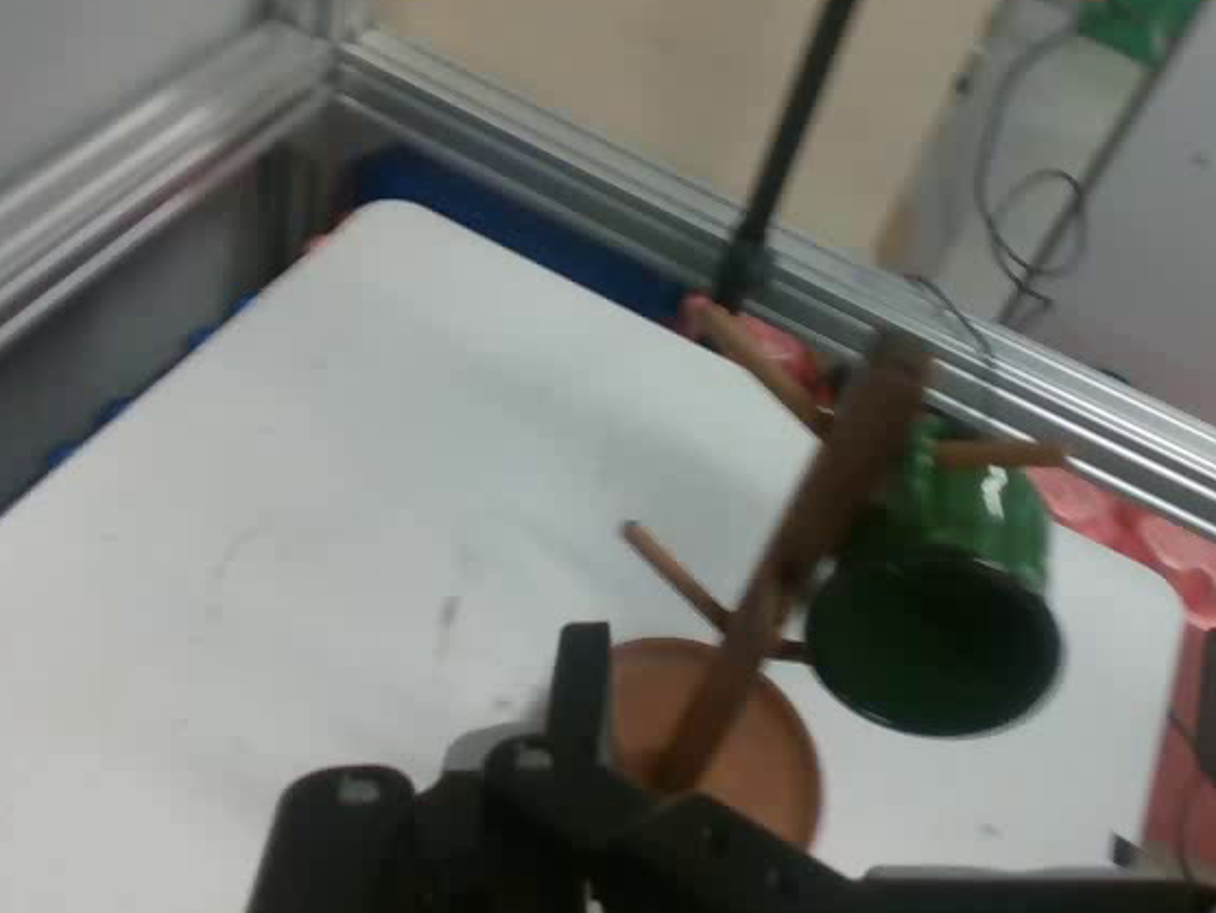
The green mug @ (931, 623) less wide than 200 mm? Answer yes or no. yes
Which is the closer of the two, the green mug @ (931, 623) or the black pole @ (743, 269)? The green mug is closest.
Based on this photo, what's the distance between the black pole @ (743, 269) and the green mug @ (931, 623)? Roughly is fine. approx 44 cm
